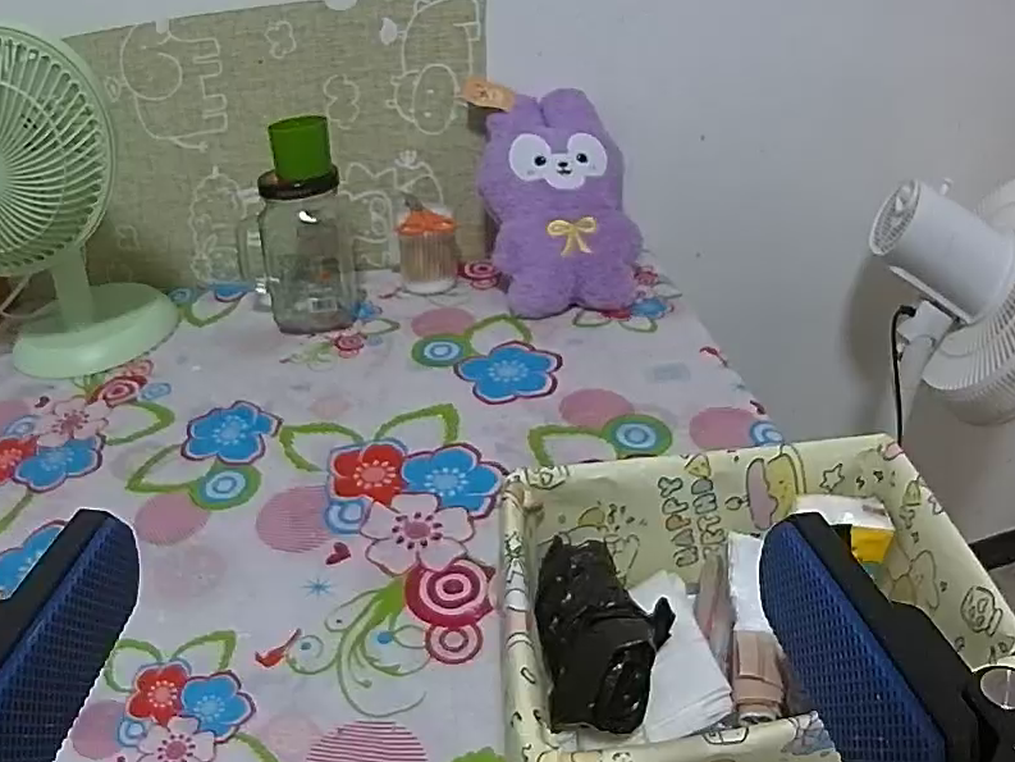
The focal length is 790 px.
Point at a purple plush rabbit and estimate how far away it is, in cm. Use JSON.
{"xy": [563, 204], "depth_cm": 69.4}
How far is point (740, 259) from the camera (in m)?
0.863
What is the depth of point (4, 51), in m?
0.509
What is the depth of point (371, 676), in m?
0.360
